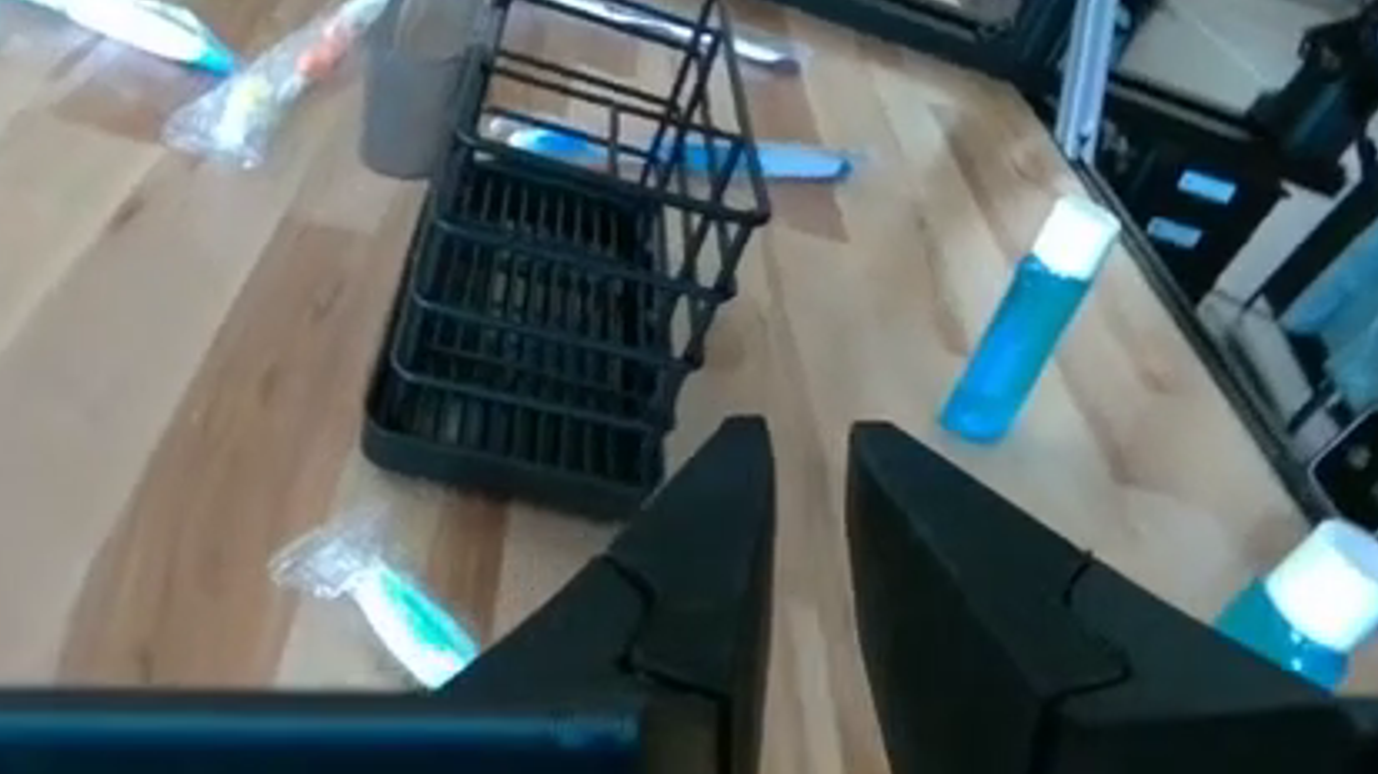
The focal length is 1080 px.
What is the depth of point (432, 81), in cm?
28.5
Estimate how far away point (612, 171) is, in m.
0.427
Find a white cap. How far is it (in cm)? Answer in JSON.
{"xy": [1342, 582], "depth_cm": 24.1}
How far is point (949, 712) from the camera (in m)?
0.072
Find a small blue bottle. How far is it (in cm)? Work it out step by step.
Position in the image: (1076, 238)
Edge pixels: (965, 435), (1093, 205)
Span in the image = √((1093 − 965)² + (435 − 205)²) = 263 px
Actual span ≈ 9.4 cm
Depth = focal length × actual span / span in the image = 1080 × 9.4 / 263 = 38.6 cm
